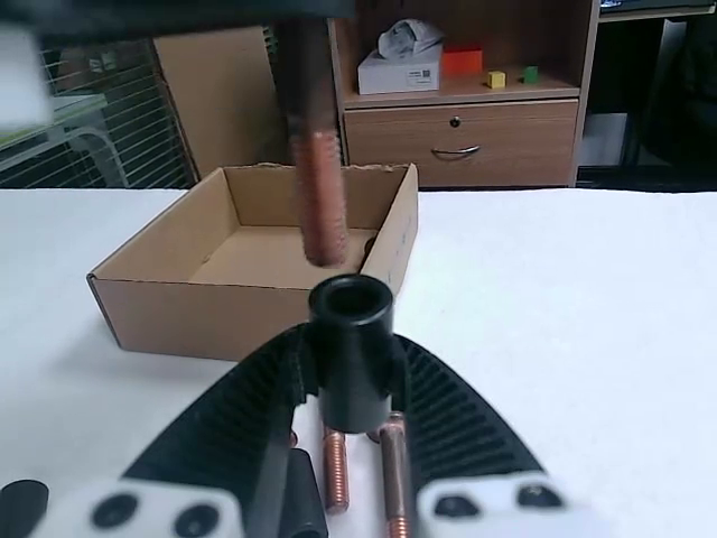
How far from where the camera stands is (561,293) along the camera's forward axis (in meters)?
0.301

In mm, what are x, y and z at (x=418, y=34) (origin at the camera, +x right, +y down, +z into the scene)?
(114, -543, 1170)

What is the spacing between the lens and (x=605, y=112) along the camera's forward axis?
5.552 ft

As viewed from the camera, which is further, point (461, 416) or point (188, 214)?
point (188, 214)

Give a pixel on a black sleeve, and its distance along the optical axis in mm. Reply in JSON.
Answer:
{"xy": [351, 348], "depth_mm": 115}

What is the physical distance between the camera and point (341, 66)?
1.114m

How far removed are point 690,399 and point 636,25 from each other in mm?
1651

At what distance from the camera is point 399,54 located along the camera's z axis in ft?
3.863

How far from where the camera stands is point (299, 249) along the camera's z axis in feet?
1.225

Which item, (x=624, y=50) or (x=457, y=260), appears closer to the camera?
(x=457, y=260)

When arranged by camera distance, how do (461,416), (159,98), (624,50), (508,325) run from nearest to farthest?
(461,416) < (508,325) < (159,98) < (624,50)

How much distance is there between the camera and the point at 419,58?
1138 millimetres

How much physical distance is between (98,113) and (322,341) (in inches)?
47.81

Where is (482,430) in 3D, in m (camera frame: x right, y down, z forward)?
(0.021, 0.030, 0.094)

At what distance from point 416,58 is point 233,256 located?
92.0cm

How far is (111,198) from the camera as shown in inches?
19.96

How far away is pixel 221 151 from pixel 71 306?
3.424ft

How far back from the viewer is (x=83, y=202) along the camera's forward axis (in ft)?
1.659
